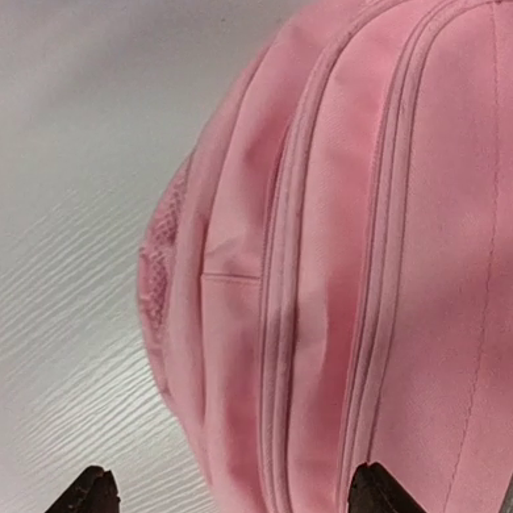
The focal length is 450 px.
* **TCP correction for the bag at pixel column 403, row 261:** Right: 0.04 meters / up: 0.03 meters.
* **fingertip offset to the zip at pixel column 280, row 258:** Right: 0.01 meters / up: 0.02 meters / forward: 0.07 meters.
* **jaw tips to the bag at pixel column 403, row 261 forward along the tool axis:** 0.05 meters.
